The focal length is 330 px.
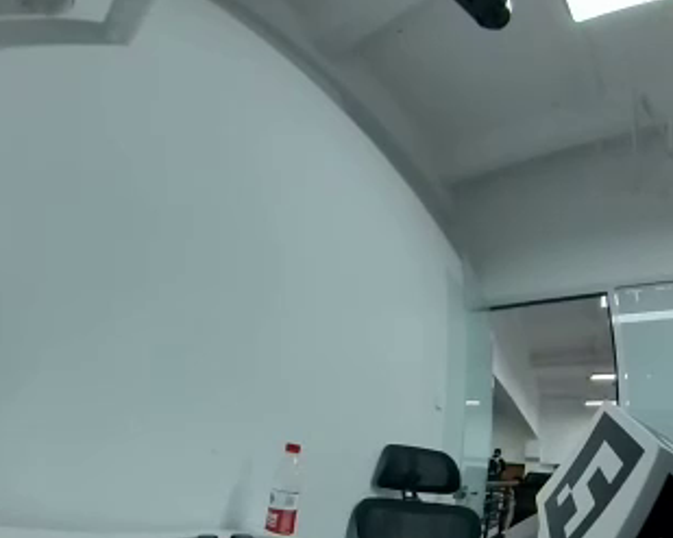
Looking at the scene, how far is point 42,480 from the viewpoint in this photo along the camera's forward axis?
0.31 meters

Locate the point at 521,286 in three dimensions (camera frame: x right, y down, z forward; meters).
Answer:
(1.485, 0.072, 2.715)

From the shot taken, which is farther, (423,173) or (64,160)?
(423,173)

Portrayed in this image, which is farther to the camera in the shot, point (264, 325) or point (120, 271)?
point (264, 325)

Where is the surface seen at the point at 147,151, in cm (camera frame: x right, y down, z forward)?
(-40.3, -29.4, 68.5)

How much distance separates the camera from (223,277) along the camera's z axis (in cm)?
74.8

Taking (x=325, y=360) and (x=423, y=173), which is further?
(x=423, y=173)

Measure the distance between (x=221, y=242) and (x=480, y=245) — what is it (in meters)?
2.70

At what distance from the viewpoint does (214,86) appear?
3.098 ft

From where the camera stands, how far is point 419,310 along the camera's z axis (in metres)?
1.67

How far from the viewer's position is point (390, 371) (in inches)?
51.49

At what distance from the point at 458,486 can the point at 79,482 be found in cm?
134.4

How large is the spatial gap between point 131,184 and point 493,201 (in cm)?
310.5

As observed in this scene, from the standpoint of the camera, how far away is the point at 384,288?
1401mm

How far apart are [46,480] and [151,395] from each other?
0.831ft

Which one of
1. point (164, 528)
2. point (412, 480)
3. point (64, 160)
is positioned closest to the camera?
point (164, 528)

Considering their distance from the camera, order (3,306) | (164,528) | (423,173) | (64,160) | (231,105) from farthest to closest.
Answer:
(423,173) → (231,105) → (64,160) → (164,528) → (3,306)

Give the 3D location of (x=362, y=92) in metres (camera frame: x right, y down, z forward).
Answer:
(0.215, -1.164, 2.271)

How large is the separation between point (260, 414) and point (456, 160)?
3.03 meters

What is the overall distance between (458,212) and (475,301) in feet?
3.35

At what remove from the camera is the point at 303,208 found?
3.579 ft

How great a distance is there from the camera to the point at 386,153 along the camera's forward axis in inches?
90.42

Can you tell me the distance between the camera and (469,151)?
3043 mm
